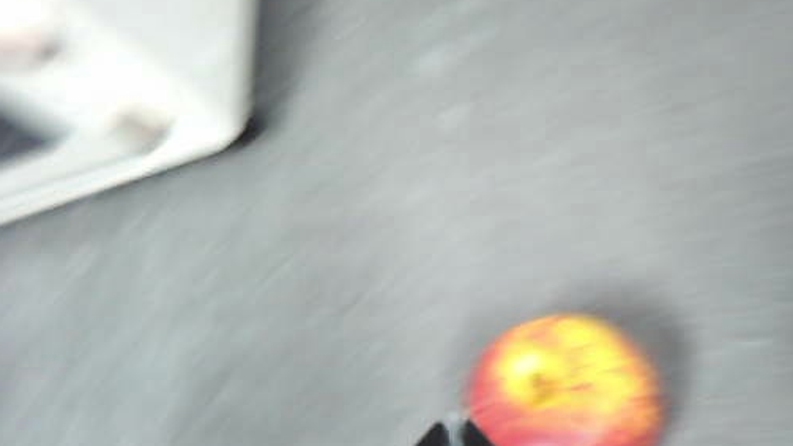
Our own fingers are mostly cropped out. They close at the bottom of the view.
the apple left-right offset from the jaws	4.2 centimeters right
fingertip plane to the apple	12.9 centimeters
